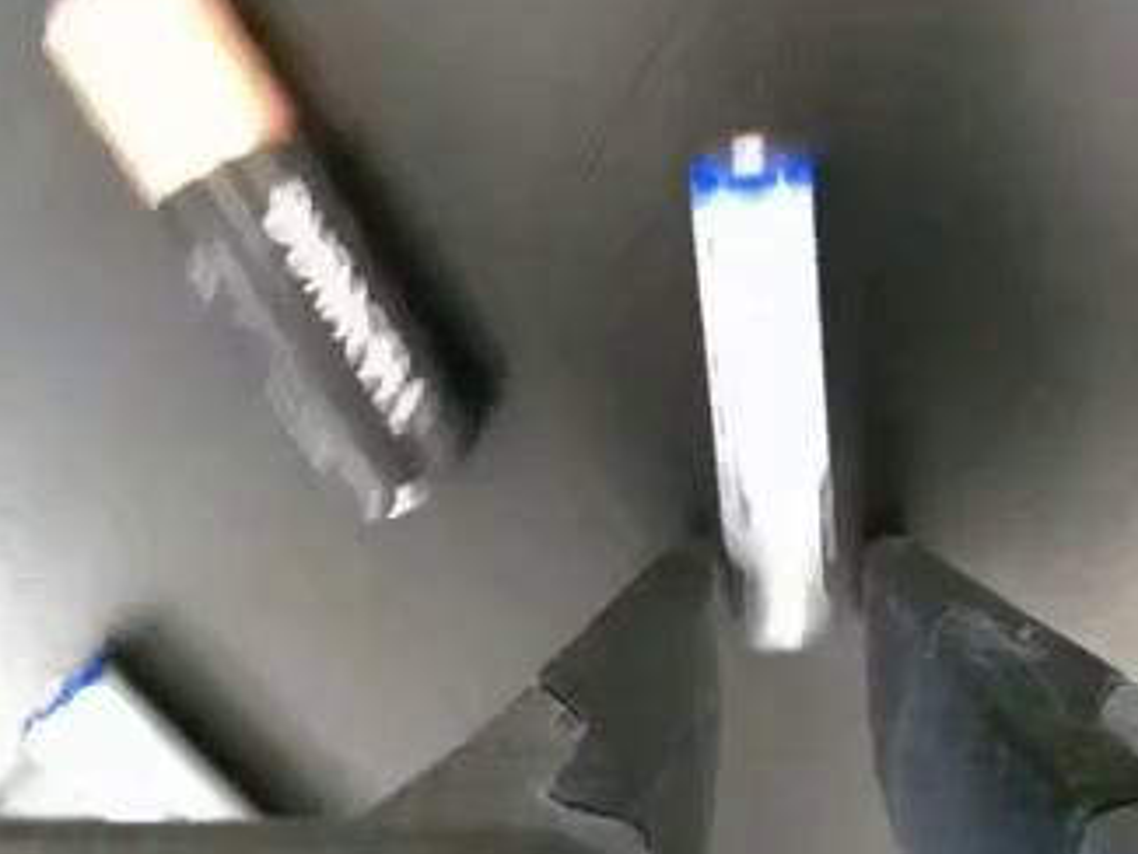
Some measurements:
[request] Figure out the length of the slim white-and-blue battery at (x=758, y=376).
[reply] around 4.8 cm
